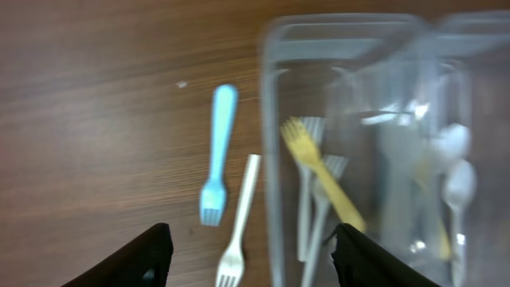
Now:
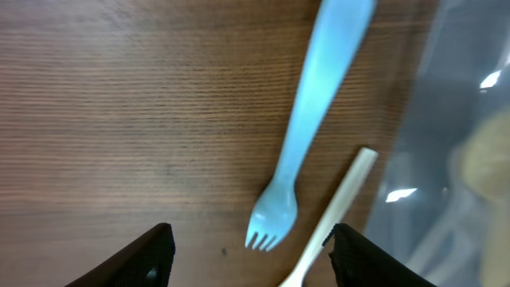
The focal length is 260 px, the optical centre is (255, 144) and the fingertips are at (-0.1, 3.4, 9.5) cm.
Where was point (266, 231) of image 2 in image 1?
[212, 212]
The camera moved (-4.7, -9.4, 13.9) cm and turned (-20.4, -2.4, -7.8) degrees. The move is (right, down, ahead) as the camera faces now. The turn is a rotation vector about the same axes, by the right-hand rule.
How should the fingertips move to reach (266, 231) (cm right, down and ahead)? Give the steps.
Match in image 1: (212, 212)
Lens distortion: small
With the camera's turn undone = (212, 212) rotated by (20.4, 2.4, 7.8) degrees = (222, 112)
Parallax in y = 112 − 231 = -119 px
Pixels from centre = 112 − 144 = -32 px
Depth = (focal length × move down − pixels from centre × move ahead) / parallax = (260 × (-9.4) − (-32) × 13.9) / (-119) = (-2444 − (-444.8)) / (-119) = -1999.2 / (-119) = 16.8 cm
Right of the camera = (x − centre x) × depth / focal length = (266 − 255) × 16.8 / 260 = 0.7 cm
Down from the camera = (y − centre y) × depth / focal length = (231 − 144) × 16.8 / 260 = 5.6 cm
From the fingertips = (right, down, depth) − fingertips = (0.7, 5.6, 16.8) − (-0.1, 3.4, 9.5) = (0.8, 2.2, 7.3) cm
Is that point where the fingertips would close? no
